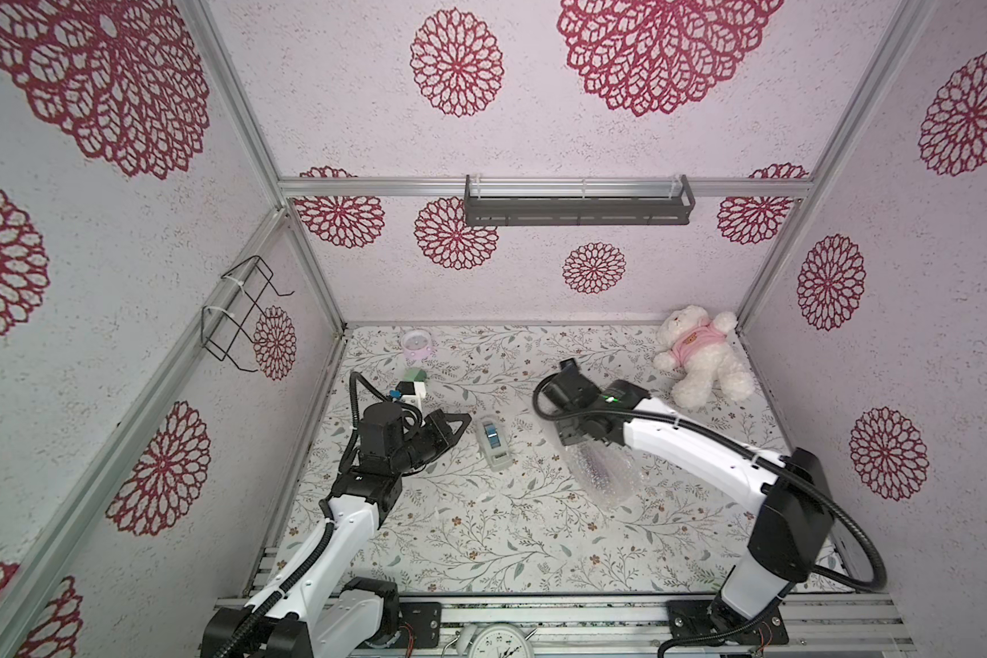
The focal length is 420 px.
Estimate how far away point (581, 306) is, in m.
1.250
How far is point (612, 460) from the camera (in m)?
0.921
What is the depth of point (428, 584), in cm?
80.5
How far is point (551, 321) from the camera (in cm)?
127.2
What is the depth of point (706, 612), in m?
0.763
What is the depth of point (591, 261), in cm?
112.9
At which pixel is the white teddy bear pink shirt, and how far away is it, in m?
(696, 345), 1.070 m
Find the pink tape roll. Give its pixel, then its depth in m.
(419, 347), 1.151 m
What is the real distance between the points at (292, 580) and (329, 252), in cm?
85.8
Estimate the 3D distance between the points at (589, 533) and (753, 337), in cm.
79.1
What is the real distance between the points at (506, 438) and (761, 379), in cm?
73.5
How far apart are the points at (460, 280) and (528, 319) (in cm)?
23.6
